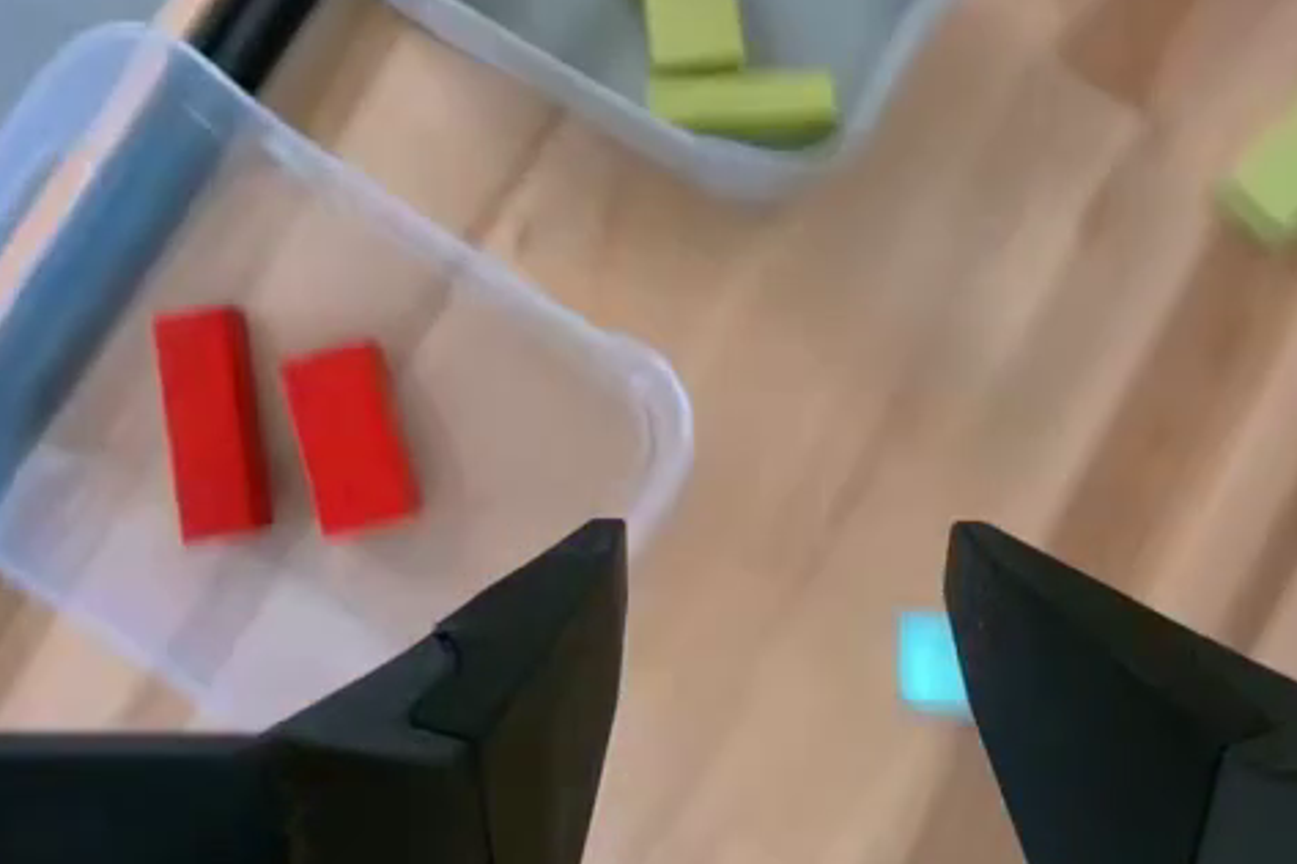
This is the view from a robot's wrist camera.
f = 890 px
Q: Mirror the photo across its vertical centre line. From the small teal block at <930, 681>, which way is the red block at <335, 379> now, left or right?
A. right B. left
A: A. right
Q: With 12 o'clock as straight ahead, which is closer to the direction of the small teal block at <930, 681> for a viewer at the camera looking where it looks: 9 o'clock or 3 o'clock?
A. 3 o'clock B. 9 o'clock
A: A. 3 o'clock
